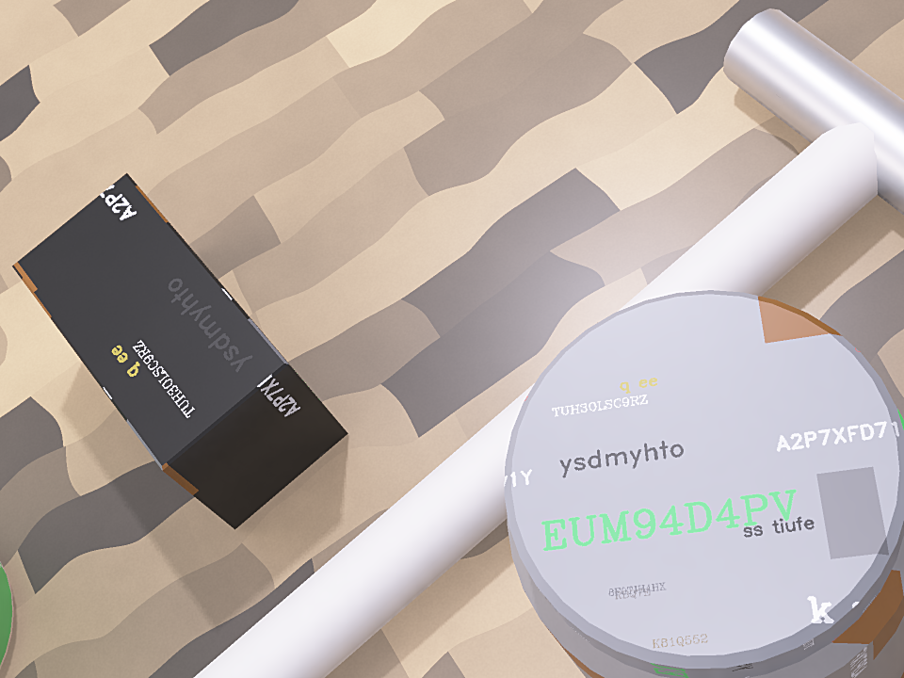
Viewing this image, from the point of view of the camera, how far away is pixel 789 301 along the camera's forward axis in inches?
17.36

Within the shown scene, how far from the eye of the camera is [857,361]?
0.945ft

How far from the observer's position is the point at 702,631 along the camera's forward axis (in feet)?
0.894

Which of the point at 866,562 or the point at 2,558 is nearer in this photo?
the point at 866,562

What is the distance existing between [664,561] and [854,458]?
42 millimetres

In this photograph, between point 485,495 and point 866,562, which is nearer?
point 866,562

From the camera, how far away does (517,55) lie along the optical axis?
0.509m

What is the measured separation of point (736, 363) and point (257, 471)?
19.2 centimetres

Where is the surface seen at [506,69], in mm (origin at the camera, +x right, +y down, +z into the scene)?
(19, -96, 508)

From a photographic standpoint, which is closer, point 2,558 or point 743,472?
point 743,472

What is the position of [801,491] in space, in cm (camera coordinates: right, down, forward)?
(6.8, 3.0, 27.9)

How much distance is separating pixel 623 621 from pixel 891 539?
5.3 cm

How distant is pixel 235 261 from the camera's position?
1.648 feet

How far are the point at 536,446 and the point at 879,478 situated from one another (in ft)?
0.225

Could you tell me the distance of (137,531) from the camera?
465 mm

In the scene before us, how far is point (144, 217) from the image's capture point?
0.450 meters

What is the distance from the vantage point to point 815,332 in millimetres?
293
